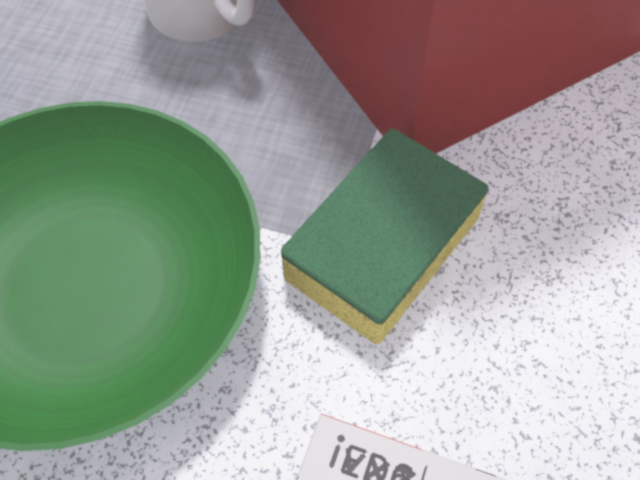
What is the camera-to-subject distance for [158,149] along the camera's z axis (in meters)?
0.42

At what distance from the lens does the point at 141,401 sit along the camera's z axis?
0.35 metres

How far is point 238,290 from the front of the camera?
0.37 metres

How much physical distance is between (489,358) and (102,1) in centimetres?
34.6

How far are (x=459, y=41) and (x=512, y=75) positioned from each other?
6.8 centimetres

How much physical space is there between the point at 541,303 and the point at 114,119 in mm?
253

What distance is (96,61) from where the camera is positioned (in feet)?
1.58

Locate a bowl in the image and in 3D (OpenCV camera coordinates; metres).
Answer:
(114, 268), at (-0.111, 0.015, 0.405)

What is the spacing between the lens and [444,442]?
362 mm

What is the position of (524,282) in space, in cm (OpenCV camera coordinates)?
(11.0, 2.3, 40.3)

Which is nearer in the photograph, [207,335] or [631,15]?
[207,335]

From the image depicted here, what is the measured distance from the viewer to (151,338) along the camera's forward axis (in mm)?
385

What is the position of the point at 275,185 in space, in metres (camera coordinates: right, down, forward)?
(-0.026, -0.032, 0.435)

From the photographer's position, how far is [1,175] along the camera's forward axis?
1.363 ft

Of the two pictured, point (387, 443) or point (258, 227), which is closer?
point (387, 443)

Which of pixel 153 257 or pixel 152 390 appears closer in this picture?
pixel 152 390

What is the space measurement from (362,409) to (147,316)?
121 millimetres

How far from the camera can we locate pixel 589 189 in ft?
1.42
